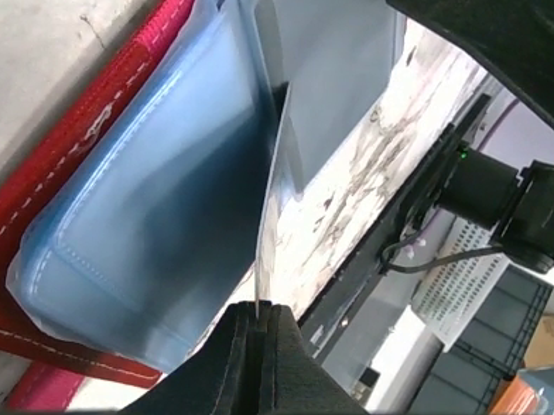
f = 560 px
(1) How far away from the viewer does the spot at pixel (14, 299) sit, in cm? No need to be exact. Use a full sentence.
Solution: Relative to the camera, the spot at pixel (14, 299) sits at a depth of 10cm.
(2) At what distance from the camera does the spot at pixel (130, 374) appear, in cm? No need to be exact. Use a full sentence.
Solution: The range from the camera to the spot at pixel (130, 374) is 16cm.
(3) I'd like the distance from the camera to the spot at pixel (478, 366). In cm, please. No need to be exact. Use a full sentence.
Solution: From the viewpoint of this photo, the spot at pixel (478, 366) is 261cm away.
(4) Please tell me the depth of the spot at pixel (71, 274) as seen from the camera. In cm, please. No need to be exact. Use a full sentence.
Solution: The depth of the spot at pixel (71, 274) is 10cm.
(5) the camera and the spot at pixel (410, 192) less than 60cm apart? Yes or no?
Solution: Yes.
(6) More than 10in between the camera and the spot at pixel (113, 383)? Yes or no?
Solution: No.
